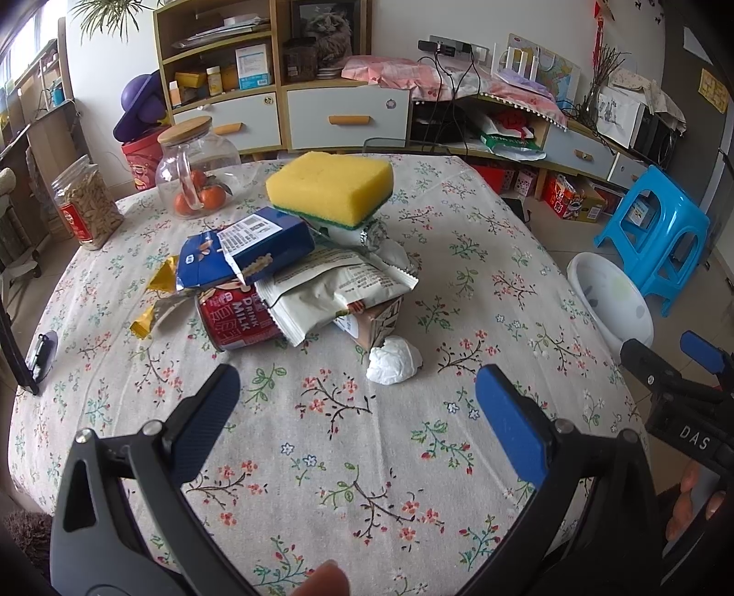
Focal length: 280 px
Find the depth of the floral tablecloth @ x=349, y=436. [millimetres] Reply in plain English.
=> The depth is 178 millimeters.
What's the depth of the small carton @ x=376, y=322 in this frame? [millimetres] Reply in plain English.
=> 193 millimeters from the camera.
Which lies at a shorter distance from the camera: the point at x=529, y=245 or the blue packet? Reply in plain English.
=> The closer one is the blue packet.
